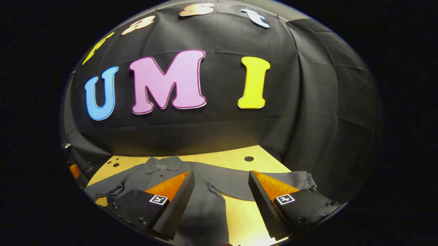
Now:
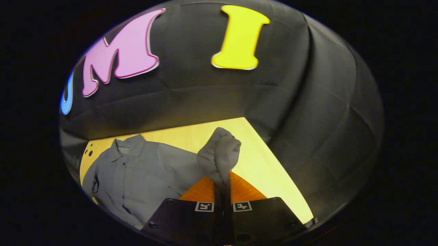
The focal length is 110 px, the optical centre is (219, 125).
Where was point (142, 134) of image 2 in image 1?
[178, 156]
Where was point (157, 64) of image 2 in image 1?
[205, 103]
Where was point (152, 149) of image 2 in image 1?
[190, 166]
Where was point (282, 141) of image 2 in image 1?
[291, 160]
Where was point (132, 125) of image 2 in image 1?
[171, 148]
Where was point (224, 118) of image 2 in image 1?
[244, 146]
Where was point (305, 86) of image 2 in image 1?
[301, 113]
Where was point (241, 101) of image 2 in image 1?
[256, 132]
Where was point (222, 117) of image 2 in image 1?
[242, 145]
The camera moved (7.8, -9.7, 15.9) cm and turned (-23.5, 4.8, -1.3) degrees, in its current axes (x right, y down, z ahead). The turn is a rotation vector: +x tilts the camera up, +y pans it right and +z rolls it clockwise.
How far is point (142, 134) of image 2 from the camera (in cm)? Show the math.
Same point in image 1: (178, 156)
Lens distortion: too large to triangulate
Estimated depth ≈ 44.9 cm
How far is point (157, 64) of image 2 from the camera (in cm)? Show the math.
Same point in image 1: (205, 103)
Lens distortion: too large to triangulate
Estimated depth ≈ 23.2 cm
